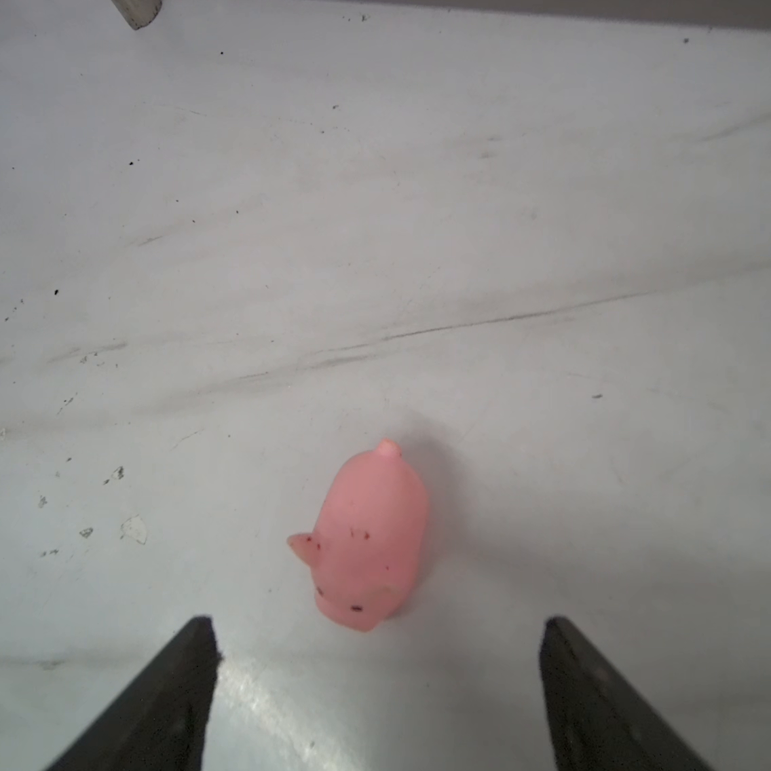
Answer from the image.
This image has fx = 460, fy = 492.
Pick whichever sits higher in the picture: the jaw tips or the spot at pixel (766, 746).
the jaw tips

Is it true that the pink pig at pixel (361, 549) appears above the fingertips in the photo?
yes

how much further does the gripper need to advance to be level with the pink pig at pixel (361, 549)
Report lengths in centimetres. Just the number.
2.6

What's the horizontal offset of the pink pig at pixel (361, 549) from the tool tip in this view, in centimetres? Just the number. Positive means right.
-0.5

